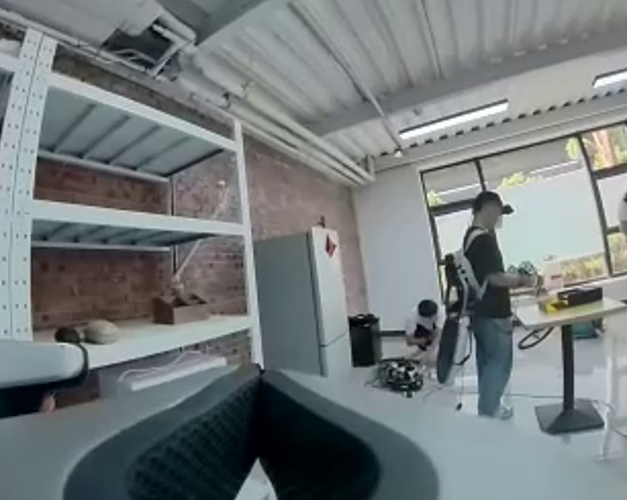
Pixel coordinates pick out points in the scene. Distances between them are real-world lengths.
So how far is pixel [178, 178] from pixel [170, 317]? Round it. Spell it out.
Answer: One hundred eight centimetres.
Compared with pixel [170, 317], is pixel [517, 82] closer to the camera?
Answer: No.
how far apart pixel [405, 215] and pixel [505, 70]
Round it. Spell it out.
Answer: Two hundred sixty-four centimetres.
In this picture, how far from the camera is pixel [419, 190]? Round it. Spell it out.
Answer: Four hundred seventy-six centimetres.
